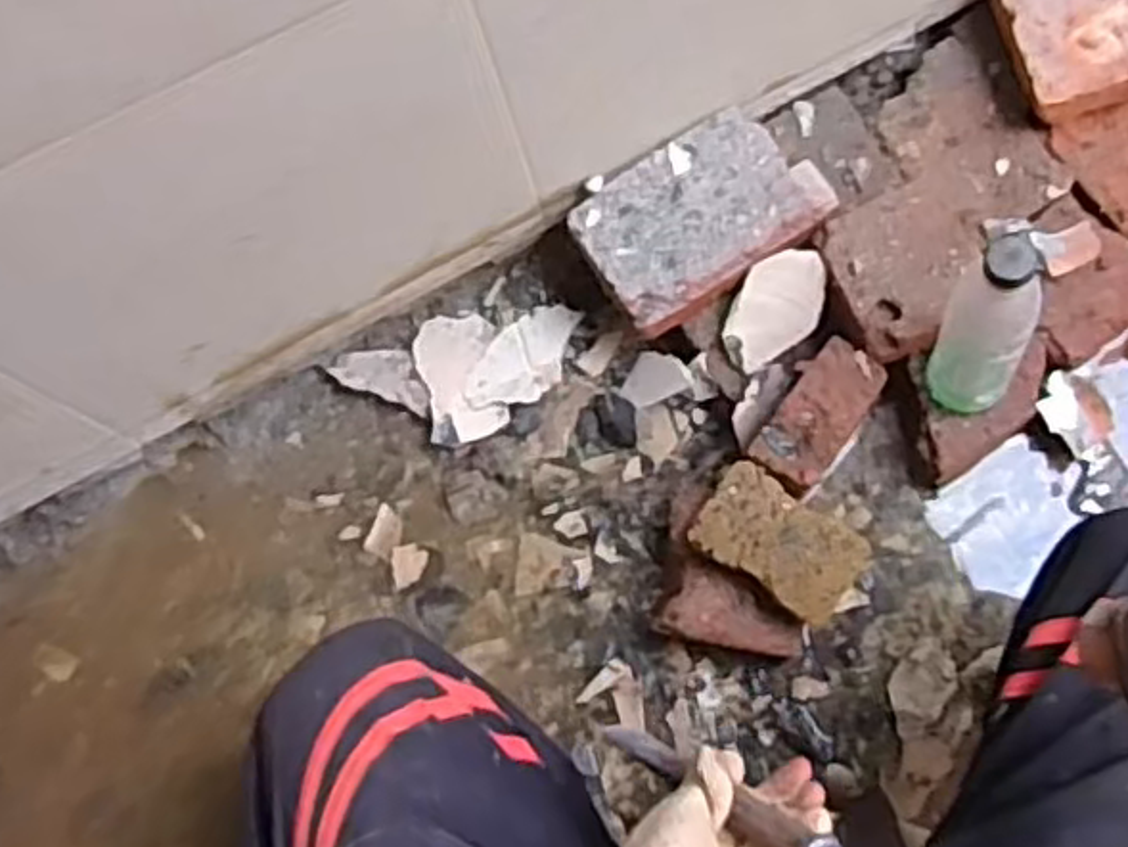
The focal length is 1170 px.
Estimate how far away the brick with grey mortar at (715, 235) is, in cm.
86.2
